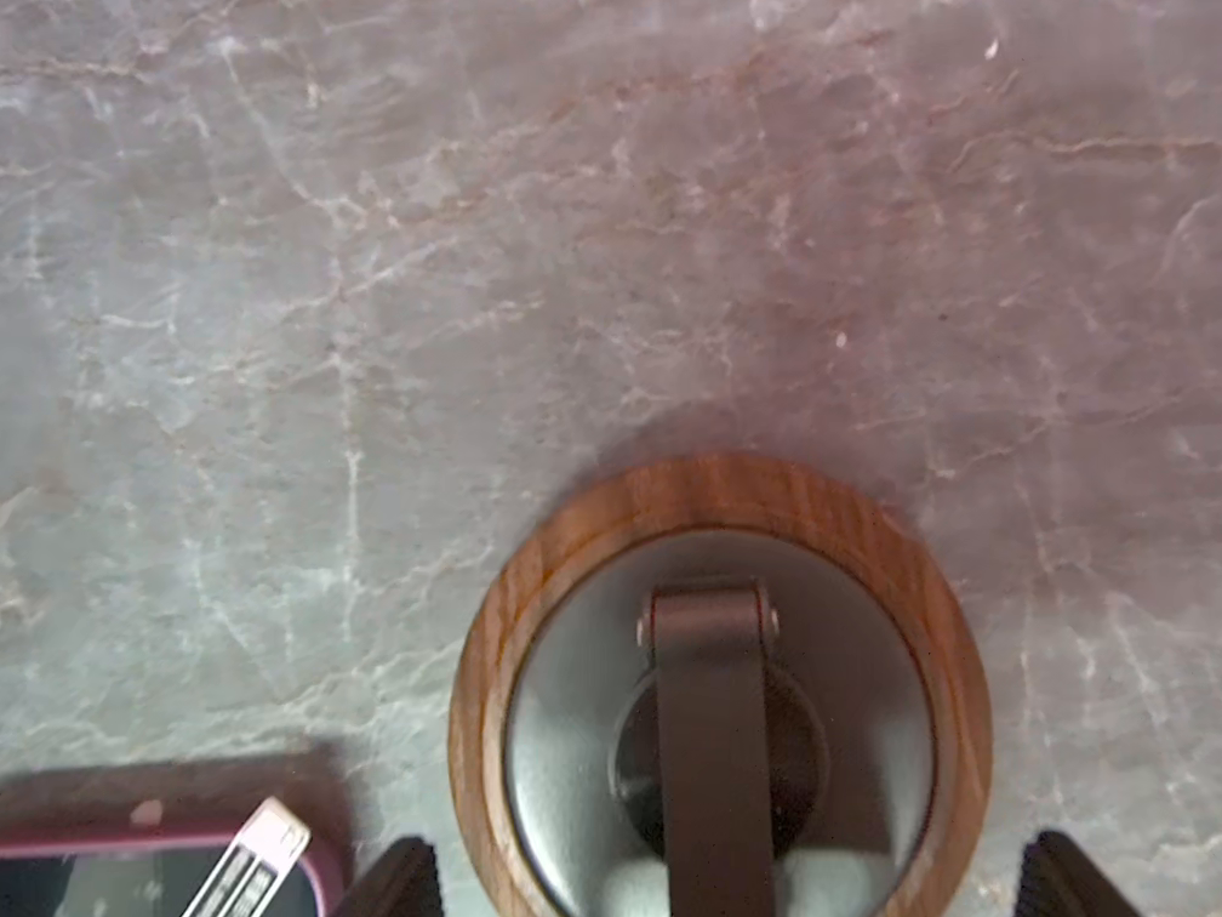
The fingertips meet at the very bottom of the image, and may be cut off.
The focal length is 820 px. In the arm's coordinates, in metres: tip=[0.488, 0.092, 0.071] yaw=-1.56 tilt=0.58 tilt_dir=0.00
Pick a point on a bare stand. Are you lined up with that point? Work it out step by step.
Bare stand: at (719, 488)
Where the gripper would land: (705, 818)
Offset right in the picture ≈ 0.002 m
Offset up in the picture ≈ 0.045 m
Picture right, in the arm's axes = (cos(yaw), sin(yaw)) = (cos(-1.56), sin(-1.56)) = (0.011, -1.000)
Picture up, in the arm's axes = (-sin(yaw), cos(yaw)) = (1.000, 0.011)
Move = offset right · picture right + offset up · picture up = 0.002 · (0.011, -1.000) + 0.045 · (1.000, 0.011) = (0.045, -0.002) m
Goal = tip + move = (0.488, 0.092) + (0.045, -0.002) = (0.533, 0.090) m
Length of the move = √(0.045² + (-0.002)²) = 0.045 m
Lined up (within 0.02 m)? 0.045 ≥ 0.02, so no
